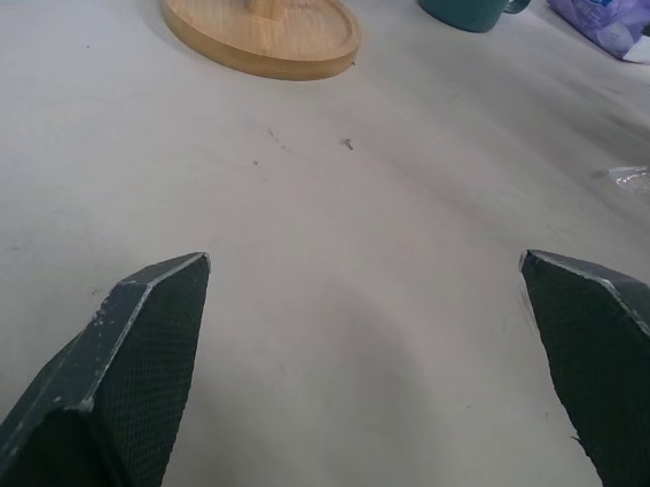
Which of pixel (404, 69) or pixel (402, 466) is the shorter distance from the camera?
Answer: pixel (402, 466)
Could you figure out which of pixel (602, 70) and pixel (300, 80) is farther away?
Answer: pixel (602, 70)
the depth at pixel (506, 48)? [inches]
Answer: 14.3 inches
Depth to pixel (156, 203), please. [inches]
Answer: 6.3 inches
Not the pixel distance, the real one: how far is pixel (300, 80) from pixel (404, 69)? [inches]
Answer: 3.1 inches
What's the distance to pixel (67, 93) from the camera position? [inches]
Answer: 7.3 inches
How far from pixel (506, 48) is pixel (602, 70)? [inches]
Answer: 3.8 inches
